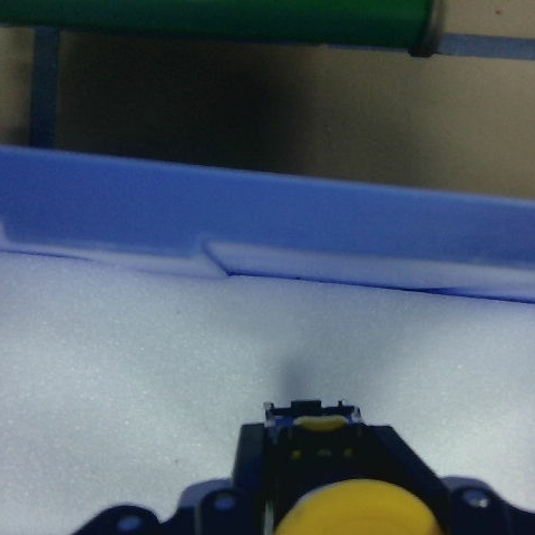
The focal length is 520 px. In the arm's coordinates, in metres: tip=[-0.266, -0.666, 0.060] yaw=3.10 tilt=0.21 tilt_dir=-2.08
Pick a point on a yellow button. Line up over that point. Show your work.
Yellow button: at (357, 506)
Spot straight below the gripper: (304, 429)
Gap right in the picture ≈ 0.000 m
Gap up in the picture ≈ 0.004 m
Picture right, in the arm's axes = (cos(yaw), sin(yaw)) = (cos(3.10), sin(3.10)) = (-0.999, 0.042)
Picture up, in the arm's axes = (-sin(yaw), cos(yaw)) = (-0.042, -0.999)
Move = gap right × picture right + gap up × picture up = 0.000 × (-0.999, 0.042) + 0.004 × (-0.042, -0.999) = (0.000, -0.004) m
Target = tip + move = (-0.266, -0.666) + (0.000, -0.004) = (-0.266, -0.670) m
Length of the move = √(0.000² + (-0.004)²) = 0.004 m
Lined up before the move (within 0.02 m)? 0.004 < 0.02, so yes
